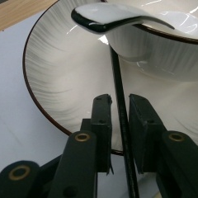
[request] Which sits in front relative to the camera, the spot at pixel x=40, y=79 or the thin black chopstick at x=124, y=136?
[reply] the thin black chopstick at x=124, y=136
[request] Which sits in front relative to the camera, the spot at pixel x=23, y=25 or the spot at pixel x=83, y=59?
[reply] the spot at pixel x=83, y=59
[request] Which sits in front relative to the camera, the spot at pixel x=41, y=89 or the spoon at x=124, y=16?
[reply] the spoon at x=124, y=16
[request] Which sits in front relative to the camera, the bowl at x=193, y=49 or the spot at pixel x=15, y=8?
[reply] the bowl at x=193, y=49
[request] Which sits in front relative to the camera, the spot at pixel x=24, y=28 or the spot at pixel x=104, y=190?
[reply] the spot at pixel x=104, y=190
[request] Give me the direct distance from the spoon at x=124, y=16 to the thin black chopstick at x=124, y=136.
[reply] 56 millimeters
